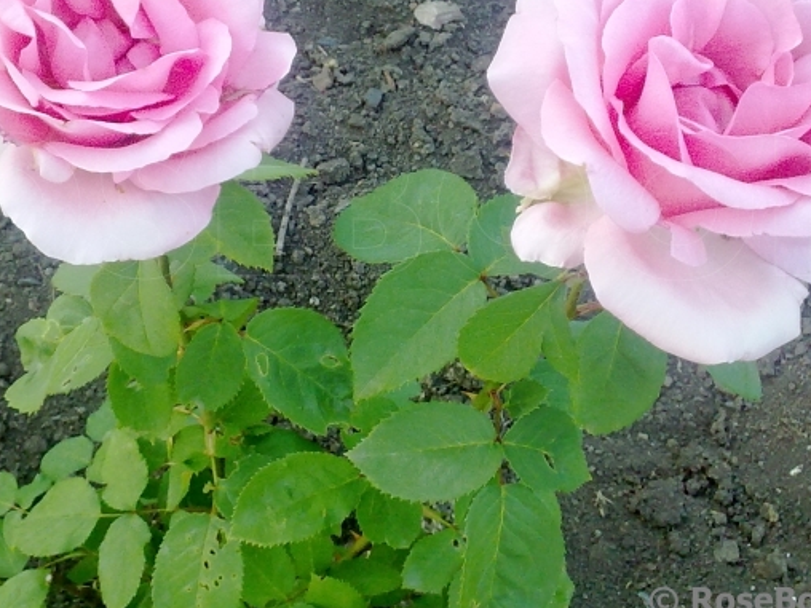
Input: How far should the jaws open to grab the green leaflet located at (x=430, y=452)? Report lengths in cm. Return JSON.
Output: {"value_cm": 3.0}
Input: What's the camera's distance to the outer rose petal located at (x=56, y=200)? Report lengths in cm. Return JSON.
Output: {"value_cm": 37.3}
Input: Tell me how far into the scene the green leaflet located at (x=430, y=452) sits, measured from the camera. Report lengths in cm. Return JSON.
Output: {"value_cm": 44.3}
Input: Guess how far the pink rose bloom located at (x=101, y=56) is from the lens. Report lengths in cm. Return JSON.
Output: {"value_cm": 38.0}
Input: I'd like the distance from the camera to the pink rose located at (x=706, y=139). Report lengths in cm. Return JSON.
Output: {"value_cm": 35.0}
